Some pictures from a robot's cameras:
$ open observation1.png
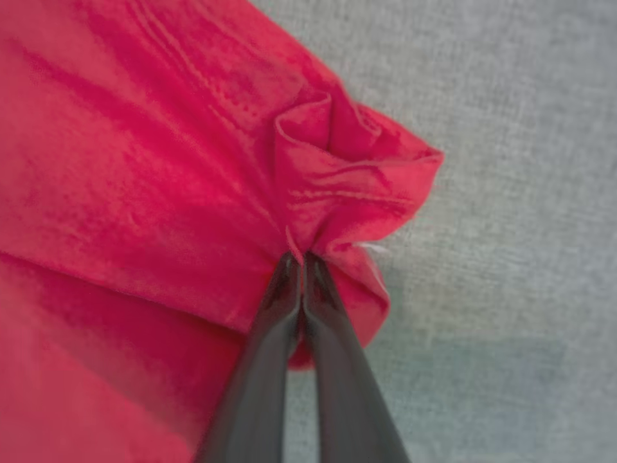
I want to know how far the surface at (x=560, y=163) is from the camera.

0.088 metres

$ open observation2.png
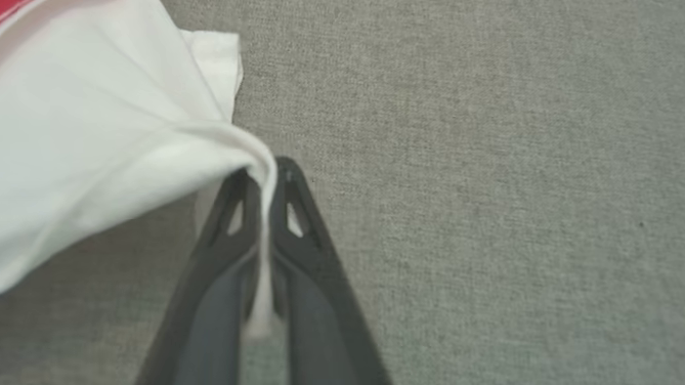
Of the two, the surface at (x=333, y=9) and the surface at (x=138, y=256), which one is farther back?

the surface at (x=333, y=9)

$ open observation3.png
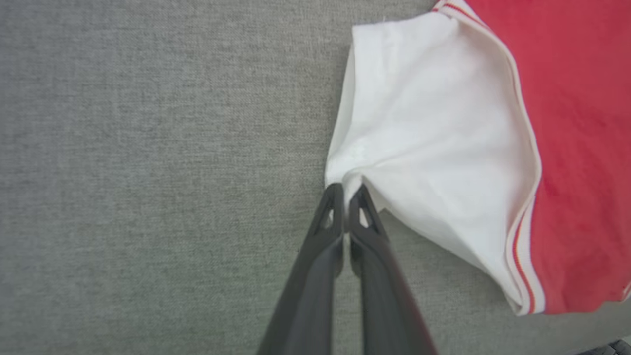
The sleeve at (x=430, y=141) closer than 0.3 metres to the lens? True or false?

true

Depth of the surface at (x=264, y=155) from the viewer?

0.126 metres

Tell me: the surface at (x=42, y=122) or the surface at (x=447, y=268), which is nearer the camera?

the surface at (x=42, y=122)

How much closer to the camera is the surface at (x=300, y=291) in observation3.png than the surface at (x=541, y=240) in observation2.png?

0.110 metres

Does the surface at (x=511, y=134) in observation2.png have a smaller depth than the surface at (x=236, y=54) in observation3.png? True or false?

false

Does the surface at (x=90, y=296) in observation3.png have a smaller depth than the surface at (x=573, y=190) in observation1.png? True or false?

false

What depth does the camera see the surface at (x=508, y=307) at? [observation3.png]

0.145 metres

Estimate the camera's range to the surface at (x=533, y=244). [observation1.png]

0.092 metres

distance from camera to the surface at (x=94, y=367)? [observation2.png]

0.128 metres

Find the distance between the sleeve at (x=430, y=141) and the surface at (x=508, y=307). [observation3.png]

0.101 metres

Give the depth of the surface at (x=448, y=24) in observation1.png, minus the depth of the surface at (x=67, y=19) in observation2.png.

-0.076 metres

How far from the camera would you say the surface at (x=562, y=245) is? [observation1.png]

0.093 metres

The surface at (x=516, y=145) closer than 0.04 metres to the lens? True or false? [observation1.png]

false

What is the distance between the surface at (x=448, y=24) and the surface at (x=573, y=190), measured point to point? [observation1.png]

0.057 metres

